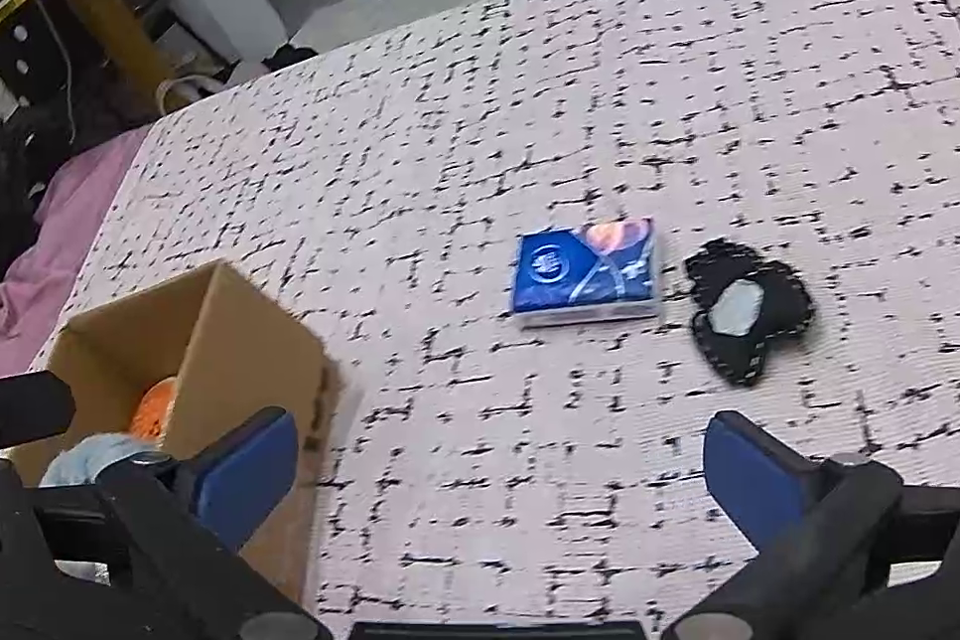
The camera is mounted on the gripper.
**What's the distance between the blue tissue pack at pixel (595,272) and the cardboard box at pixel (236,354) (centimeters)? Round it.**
Around 17 cm, point to point.

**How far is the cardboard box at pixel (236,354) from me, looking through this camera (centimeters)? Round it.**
About 31 cm from the camera.

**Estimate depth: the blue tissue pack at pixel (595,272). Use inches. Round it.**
Roughly 14 in.

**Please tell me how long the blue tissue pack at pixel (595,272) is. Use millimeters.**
71 mm end to end.

